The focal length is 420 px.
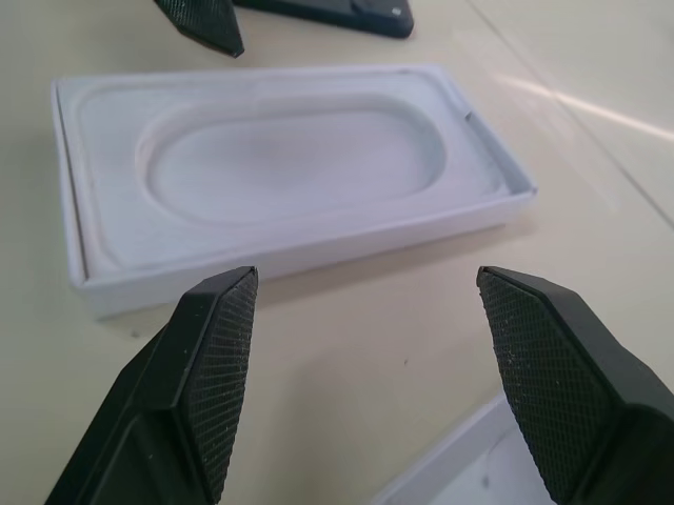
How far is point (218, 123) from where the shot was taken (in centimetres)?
17.9

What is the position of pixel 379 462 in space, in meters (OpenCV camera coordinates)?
(0.014, 0.063, 0.123)

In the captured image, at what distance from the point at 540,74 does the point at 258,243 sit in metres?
0.27

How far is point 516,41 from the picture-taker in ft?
1.04

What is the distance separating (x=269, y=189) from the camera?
0.553ft

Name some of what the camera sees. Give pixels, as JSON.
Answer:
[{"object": "white insert", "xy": [285, 157]}]

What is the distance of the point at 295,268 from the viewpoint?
0.501 feet

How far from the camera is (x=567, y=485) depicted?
6.5cm

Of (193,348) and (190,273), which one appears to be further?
(190,273)

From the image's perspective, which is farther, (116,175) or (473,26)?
(473,26)

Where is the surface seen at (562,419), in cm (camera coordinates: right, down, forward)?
(3.7, 2.7, 6.6)

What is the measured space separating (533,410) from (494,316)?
0.02 metres

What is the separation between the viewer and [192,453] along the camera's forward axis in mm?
61

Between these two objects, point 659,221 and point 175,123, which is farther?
point 659,221

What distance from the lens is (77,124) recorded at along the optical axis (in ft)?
0.49

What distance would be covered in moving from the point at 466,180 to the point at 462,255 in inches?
1.31

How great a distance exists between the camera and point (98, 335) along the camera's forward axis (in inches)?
5.01

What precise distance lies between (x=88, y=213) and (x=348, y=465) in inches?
4.40
